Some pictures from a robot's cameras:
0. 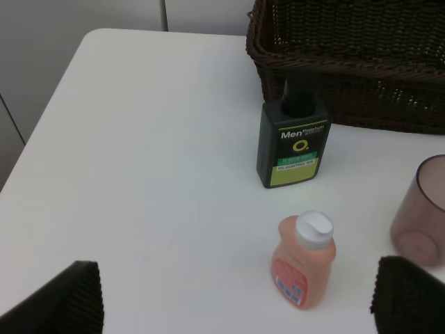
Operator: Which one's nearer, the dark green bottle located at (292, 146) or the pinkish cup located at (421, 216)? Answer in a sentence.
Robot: Looking at the dark green bottle located at (292, 146) and the pinkish cup located at (421, 216), the camera sits closer to the pinkish cup.
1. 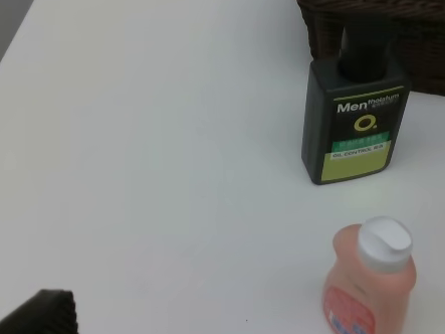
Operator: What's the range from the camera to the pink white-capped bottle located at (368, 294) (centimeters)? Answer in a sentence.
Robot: The pink white-capped bottle located at (368, 294) is at a depth of 37.8 centimetres.
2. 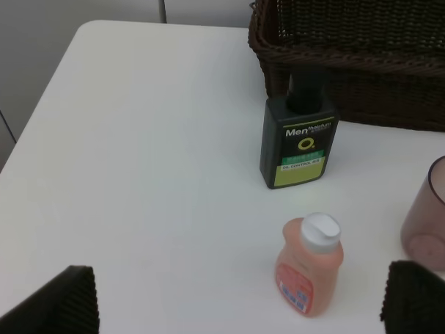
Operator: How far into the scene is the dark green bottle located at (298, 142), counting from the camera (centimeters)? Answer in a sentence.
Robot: Looking through the camera, the dark green bottle located at (298, 142) is about 47.4 centimetres away.
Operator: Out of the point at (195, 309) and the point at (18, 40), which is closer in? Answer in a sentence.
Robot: Measured from the camera, the closer of the point at (195, 309) and the point at (18, 40) is the point at (195, 309).
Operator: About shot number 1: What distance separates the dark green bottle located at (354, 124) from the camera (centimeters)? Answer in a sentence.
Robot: The dark green bottle located at (354, 124) sits 47.2 centimetres from the camera.
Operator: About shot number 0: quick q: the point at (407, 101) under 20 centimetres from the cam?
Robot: No
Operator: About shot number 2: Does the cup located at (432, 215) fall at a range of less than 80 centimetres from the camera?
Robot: Yes
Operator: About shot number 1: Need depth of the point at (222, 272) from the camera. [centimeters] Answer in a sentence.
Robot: The point at (222, 272) lies at roughly 47.8 centimetres from the camera.
